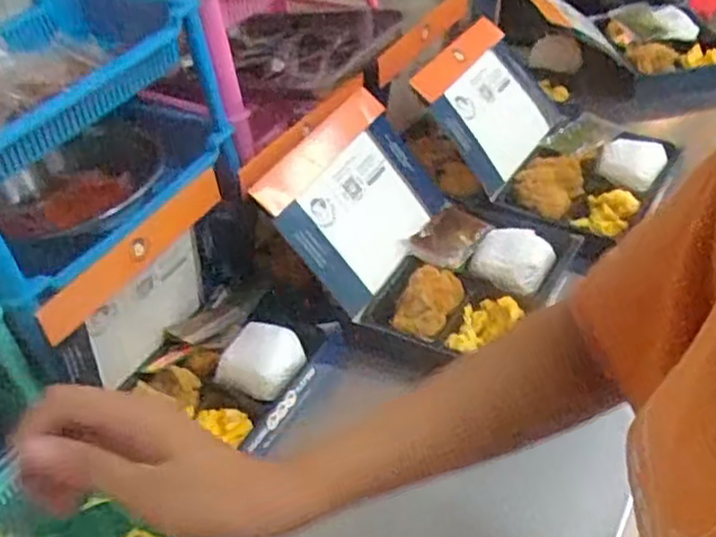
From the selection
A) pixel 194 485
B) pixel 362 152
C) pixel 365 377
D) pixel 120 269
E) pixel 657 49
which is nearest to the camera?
pixel 194 485

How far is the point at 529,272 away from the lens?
0.801 metres

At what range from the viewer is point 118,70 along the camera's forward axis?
0.647 metres

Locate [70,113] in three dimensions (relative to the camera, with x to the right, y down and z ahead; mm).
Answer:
(-236, -127, 621)

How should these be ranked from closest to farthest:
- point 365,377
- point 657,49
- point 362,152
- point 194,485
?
point 194,485 → point 365,377 → point 362,152 → point 657,49

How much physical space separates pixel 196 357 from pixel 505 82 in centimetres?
54.1

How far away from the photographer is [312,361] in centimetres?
74.5

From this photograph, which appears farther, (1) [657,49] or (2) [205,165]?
(1) [657,49]

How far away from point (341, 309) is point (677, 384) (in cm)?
52.4

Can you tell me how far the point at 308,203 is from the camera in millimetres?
773

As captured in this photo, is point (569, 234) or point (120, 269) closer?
point (120, 269)

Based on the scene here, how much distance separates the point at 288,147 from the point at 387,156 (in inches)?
5.53

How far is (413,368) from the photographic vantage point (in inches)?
29.27

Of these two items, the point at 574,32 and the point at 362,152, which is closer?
the point at 362,152

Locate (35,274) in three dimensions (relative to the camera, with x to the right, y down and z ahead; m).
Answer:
(-0.277, 0.005, 0.652)

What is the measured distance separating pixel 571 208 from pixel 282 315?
370 mm

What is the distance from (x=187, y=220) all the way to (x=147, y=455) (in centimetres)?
37.7

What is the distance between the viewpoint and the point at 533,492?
1.921ft

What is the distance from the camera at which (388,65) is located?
2.912 feet

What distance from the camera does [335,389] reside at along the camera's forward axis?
729 mm

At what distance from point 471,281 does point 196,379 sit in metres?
0.301

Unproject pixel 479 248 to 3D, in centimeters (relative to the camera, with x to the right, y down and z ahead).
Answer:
(13.5, -2.2, 82.4)

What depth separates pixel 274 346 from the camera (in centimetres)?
75.4
